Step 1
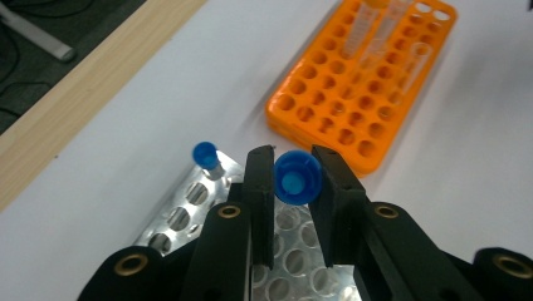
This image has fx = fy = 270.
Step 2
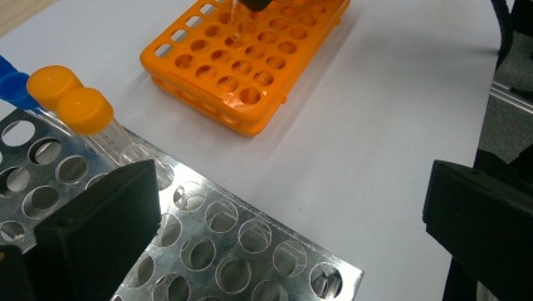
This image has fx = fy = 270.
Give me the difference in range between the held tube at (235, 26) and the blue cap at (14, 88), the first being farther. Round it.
5 inches
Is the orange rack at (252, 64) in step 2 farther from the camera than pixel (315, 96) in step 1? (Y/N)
N
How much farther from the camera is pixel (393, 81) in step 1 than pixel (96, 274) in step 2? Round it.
9 inches
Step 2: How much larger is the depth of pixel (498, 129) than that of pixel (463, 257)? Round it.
41 inches
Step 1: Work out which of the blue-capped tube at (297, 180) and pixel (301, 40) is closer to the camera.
The blue-capped tube at (297, 180)
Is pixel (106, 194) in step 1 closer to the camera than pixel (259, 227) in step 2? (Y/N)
N
